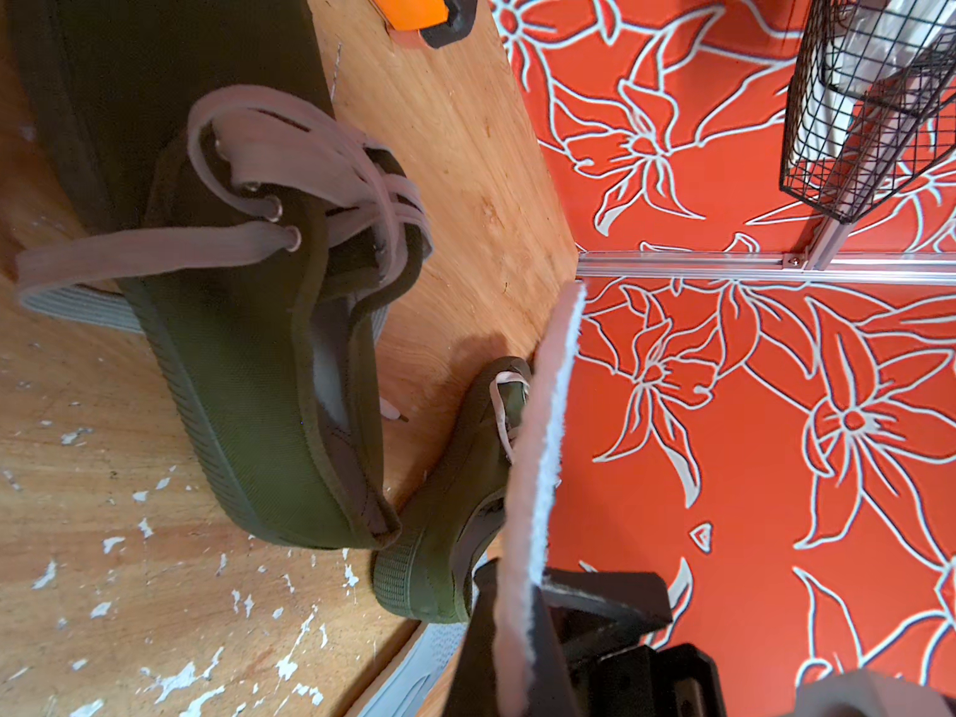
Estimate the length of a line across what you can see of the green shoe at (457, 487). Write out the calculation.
True size ~ 23.1 cm
Opposite edges: (411, 617), (504, 358)
Size in pixels = sqrt((504 - 411)**2 + (617 - 358)**2) = 275 px
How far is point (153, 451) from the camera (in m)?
0.171
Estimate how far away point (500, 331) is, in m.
0.486
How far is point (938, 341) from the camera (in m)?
0.646
